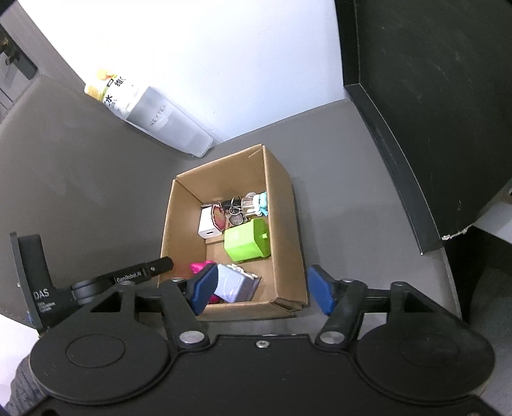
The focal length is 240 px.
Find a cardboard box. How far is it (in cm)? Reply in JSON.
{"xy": [253, 169], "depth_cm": 33.5}
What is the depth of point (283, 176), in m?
0.328
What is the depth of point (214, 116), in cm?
44.4
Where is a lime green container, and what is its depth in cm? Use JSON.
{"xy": [246, 242], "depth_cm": 29.9}
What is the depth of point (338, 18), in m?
0.262
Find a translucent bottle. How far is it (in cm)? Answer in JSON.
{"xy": [141, 106], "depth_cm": 33.8}
